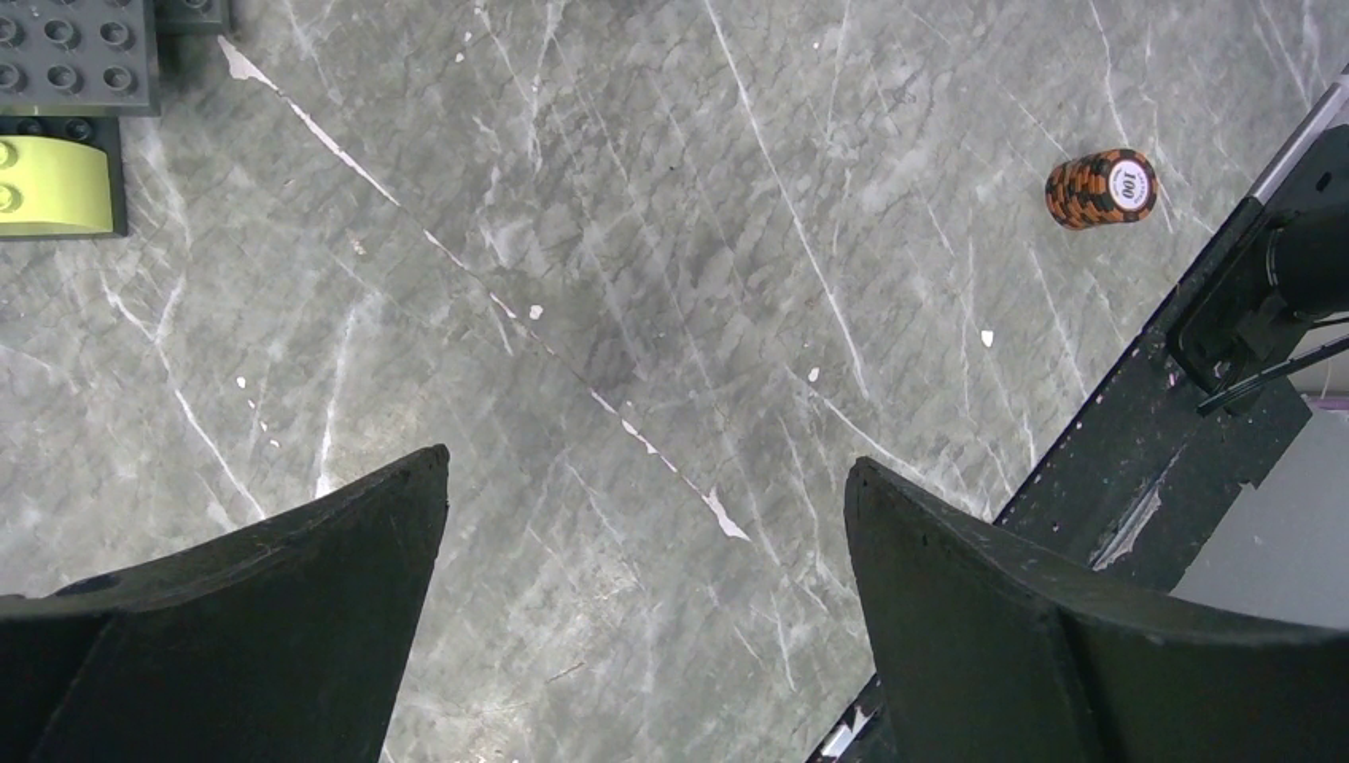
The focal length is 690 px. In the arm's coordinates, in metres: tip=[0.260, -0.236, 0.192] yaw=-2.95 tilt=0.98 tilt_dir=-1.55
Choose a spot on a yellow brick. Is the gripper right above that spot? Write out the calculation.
Yellow brick: at (54, 183)
Spot straight below the gripper: (569, 447)
Offset right in the image: about -0.196 m
Offset up in the image: about 0.098 m
Image right, in the arm's axes = (cos(yaw), sin(yaw)) = (cos(-2.95), sin(-2.95)) = (-0.982, -0.190)
Image up, in the arm's axes = (-sin(yaw), cos(yaw)) = (0.190, -0.982)
Move = offset right * image right + offset up * image up = -0.196 * (-0.982, -0.190) + 0.098 * (0.190, -0.982) = (0.211, -0.059) m
Target = tip + move = (0.260, -0.236) + (0.211, -0.059) = (0.471, -0.295) m
Distance to move = sqrt(0.211^2 + (-0.059)^2) = 0.219 m
Lined up (within 0.02 m)? 0.219 >= 0.02, so no
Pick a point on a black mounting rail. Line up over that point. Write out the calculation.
Black mounting rail: at (1209, 318)
Spot straight below the gripper: (569, 447)
Offset right in the image: about 0.375 m
Offset up in the image: about 0.077 m
Image right, in the arm's axes = (cos(yaw), sin(yaw)) = (cos(-2.95), sin(-2.95)) = (-0.982, -0.190)
Image up, in the arm's axes = (-sin(yaw), cos(yaw)) = (0.190, -0.982)
Move = offset right * image right + offset up * image up = 0.375 * (-0.982, -0.190) + 0.077 * (0.190, -0.982) = (-0.354, -0.147) m
Target = tip + move = (0.260, -0.236) + (-0.354, -0.147) = (-0.094, -0.383) m
Distance to move = sqrt((-0.354)^2 + (-0.147)^2) = 0.383 m
Already lined up (within 0.02 m)? 0.383 >= 0.02, so no
